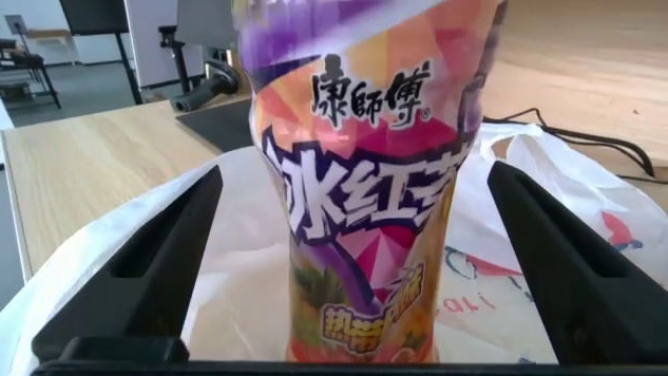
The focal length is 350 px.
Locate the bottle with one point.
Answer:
(364, 210)

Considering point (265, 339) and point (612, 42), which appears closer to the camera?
point (265, 339)

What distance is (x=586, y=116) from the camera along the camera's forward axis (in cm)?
39.5

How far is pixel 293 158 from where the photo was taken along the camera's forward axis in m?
0.072

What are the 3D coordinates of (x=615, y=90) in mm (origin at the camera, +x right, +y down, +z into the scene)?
(298, -103, 368)

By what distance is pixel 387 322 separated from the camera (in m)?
0.099

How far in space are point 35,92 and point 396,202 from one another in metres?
4.417

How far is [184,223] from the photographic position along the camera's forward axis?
9.2 centimetres

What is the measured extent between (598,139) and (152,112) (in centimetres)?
65.2

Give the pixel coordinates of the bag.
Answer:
(507, 233)

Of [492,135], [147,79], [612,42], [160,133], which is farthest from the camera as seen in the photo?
[147,79]

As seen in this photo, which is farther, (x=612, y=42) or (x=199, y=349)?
(x=612, y=42)

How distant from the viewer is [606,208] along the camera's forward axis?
0.676 ft

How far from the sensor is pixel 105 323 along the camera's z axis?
0.210 feet

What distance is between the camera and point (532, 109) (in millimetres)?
431

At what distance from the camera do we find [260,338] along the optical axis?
0.178 metres

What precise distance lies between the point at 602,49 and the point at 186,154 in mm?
475

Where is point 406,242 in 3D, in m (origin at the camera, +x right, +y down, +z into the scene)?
(0.017, 0.013, 0.083)

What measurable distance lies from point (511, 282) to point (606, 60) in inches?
11.90
